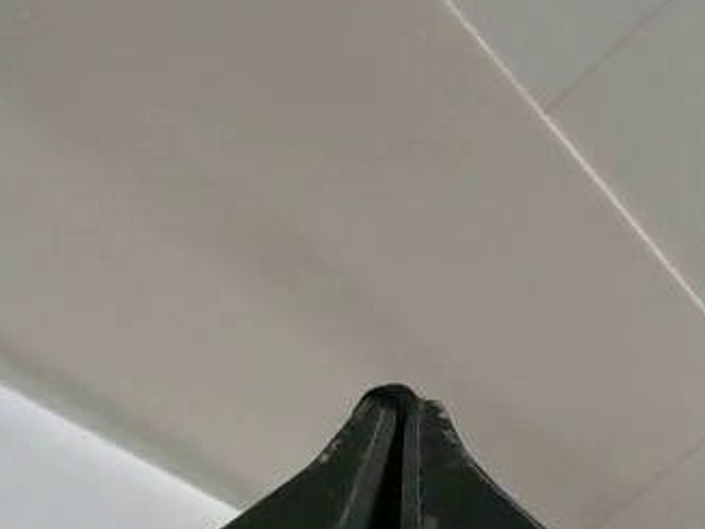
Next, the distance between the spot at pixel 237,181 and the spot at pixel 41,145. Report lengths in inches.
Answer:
about 6.5 inches
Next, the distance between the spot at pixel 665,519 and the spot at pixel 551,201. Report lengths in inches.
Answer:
about 19.7 inches
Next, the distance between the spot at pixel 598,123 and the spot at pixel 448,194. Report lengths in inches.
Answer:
about 6.5 inches
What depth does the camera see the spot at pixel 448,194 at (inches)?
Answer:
about 32.8 inches
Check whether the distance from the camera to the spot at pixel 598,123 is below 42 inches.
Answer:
yes
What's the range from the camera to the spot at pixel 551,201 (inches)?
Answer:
about 33.6 inches
